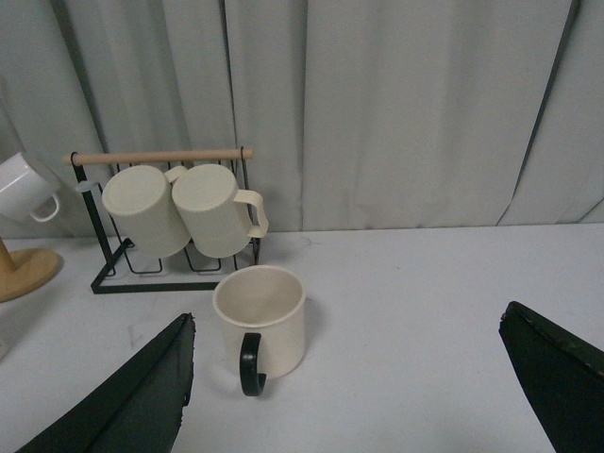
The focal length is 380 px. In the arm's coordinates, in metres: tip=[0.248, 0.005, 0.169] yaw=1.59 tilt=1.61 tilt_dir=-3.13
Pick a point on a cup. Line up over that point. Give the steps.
Cup: at (259, 301)
Going straight down, the gripper lands: below the picture
Gap right in the picture: about -0.065 m
Gap up in the picture: about 0.274 m
Picture right, in the arm's axes = (cos(yaw), sin(yaw)) = (cos(1.59), sin(1.59)) = (-0.019, 1.000)
Picture up, in the arm's axes = (-sin(yaw), cos(yaw)) = (-1.000, -0.019)
Move = gap right * picture right + gap up * picture up = -0.065 * (-0.019, 1.000) + 0.274 * (-1.000, -0.019) = (-0.273, -0.070) m
Goal = tip + move = (0.248, 0.005) + (-0.273, -0.070) = (-0.025, -0.065) m
Distance to move = sqrt((-0.273)^2 + (-0.070)^2) = 0.282 m
Lined up before the move (within 0.02 m)? 0.282 >= 0.02, so no
